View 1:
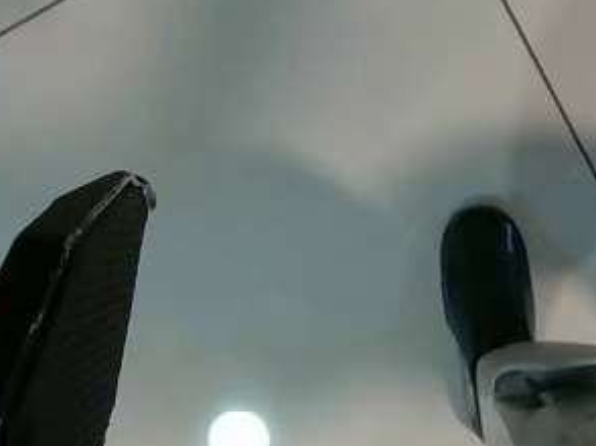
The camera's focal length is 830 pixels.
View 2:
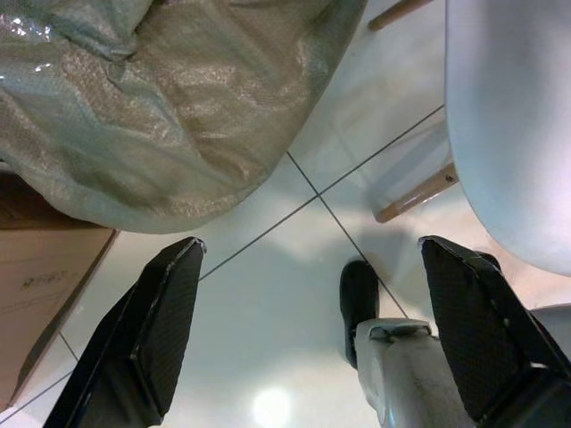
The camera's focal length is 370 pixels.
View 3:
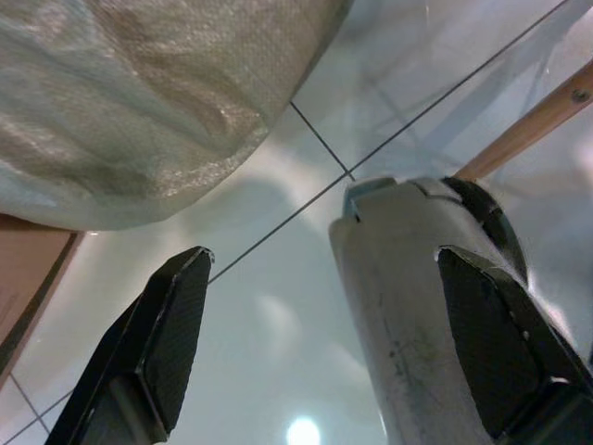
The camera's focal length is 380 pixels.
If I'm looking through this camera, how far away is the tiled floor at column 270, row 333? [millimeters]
466
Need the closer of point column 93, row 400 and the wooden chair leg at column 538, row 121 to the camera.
point column 93, row 400
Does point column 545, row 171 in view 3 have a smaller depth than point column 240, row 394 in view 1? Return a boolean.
True
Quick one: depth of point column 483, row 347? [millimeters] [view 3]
87
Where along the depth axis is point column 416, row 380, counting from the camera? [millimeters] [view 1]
689
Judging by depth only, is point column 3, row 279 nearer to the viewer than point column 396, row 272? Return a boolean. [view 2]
True
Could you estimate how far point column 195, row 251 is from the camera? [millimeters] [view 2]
104
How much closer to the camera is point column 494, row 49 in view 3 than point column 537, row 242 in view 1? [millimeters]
220
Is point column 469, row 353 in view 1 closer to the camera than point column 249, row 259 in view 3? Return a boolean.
False
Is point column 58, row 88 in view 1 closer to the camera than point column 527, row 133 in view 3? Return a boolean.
False
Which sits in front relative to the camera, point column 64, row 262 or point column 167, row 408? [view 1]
point column 64, row 262
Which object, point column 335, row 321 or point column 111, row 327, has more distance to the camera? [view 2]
point column 335, row 321
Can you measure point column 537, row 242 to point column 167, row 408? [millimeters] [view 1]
336
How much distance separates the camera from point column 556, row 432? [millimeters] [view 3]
70
